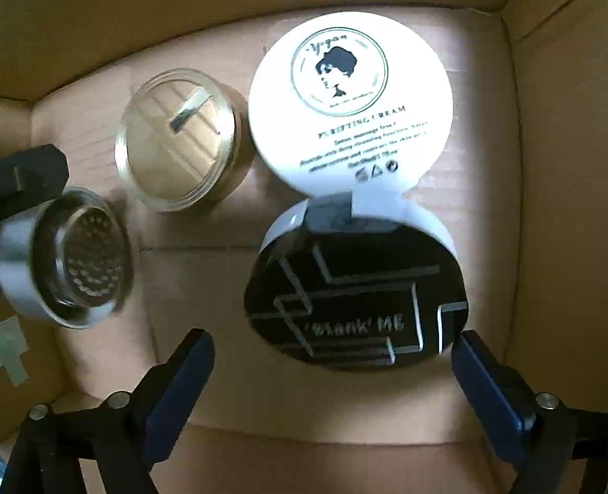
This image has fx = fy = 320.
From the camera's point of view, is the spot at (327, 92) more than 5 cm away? yes
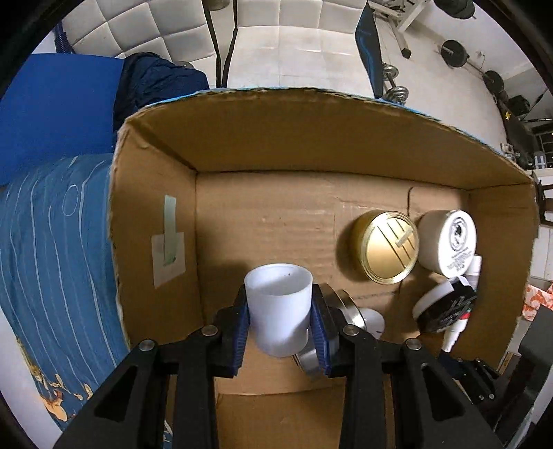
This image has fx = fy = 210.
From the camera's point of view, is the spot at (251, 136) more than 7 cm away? yes
